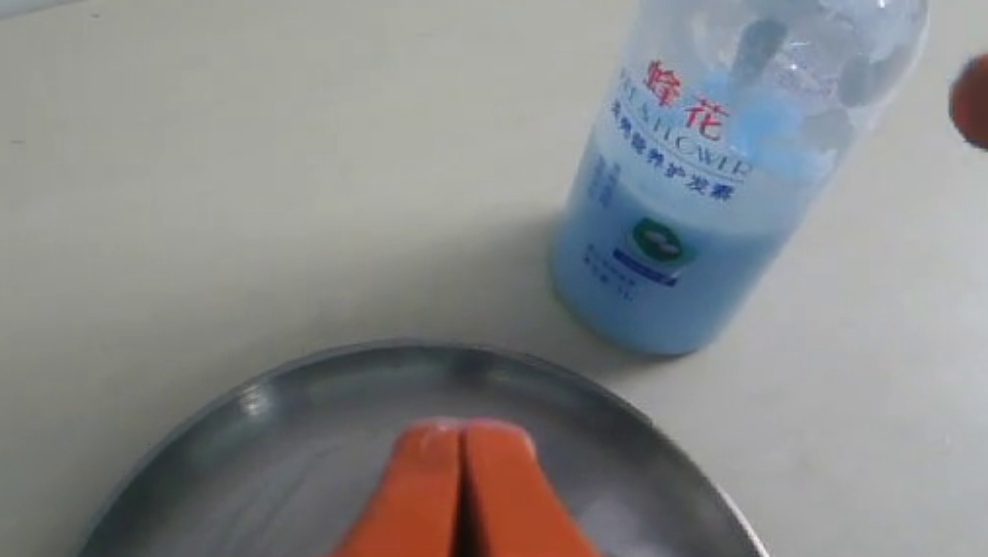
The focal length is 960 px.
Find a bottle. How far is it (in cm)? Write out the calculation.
Location: (782, 20)
Edges: (640, 2), (850, 142)
Size in the image = √((850 - 640)² + (142 - 2)²) = 252 px
Physical size ≈ 7.9 cm
Distance from the camera = focal length × physical size / size in the image = 960 × 7.9 / 252 = 30.1 cm
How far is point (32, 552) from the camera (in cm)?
33.8
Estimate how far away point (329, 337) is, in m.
0.40
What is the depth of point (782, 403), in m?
0.41
